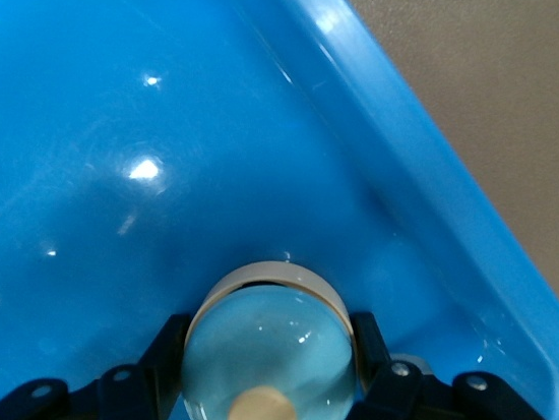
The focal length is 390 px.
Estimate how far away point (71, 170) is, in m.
0.142
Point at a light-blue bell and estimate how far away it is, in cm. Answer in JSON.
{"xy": [269, 348], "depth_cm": 11.7}
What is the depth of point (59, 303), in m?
0.153
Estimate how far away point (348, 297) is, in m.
0.149
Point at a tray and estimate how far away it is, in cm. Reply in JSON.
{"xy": [174, 144], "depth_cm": 14.0}
